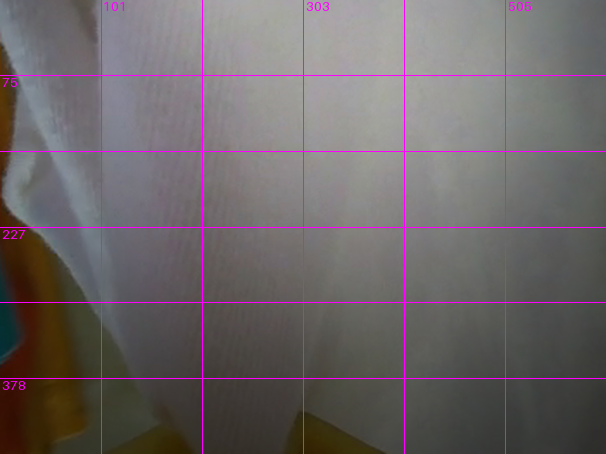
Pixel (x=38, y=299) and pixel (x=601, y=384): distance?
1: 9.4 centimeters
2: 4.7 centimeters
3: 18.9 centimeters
3
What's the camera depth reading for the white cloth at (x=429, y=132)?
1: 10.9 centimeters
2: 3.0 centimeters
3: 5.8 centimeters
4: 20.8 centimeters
4
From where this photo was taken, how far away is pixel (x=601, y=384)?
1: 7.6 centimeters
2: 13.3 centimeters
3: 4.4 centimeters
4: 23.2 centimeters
4
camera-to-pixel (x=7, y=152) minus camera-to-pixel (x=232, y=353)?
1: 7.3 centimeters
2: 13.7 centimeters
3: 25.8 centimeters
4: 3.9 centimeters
2
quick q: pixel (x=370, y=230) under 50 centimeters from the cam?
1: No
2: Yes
2
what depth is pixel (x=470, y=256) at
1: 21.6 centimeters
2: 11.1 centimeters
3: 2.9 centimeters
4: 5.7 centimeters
1
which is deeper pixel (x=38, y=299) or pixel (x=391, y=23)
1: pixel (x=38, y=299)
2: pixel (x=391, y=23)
1
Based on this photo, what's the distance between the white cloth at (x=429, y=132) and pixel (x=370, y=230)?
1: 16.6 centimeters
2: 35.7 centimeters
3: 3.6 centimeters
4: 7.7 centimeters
3
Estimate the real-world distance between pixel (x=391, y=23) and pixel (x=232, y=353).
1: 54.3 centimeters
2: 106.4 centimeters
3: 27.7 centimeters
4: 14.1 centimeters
4
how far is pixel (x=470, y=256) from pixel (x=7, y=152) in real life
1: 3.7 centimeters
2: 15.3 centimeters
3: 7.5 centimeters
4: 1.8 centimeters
2
